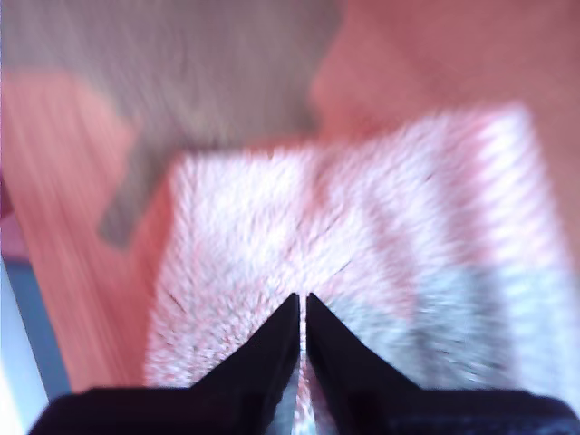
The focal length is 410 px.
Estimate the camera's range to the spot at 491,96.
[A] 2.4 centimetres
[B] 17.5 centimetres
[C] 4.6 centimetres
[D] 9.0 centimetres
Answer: [B]
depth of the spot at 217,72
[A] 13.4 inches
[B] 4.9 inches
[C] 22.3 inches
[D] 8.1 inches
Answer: [D]
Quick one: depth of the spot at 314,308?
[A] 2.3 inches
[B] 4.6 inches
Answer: [B]
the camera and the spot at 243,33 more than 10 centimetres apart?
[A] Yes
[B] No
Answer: [A]
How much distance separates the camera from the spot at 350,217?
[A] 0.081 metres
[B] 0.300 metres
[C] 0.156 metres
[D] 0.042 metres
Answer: [C]
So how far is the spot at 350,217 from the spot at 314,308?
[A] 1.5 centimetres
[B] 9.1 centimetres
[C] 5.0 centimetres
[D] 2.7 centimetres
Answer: [C]
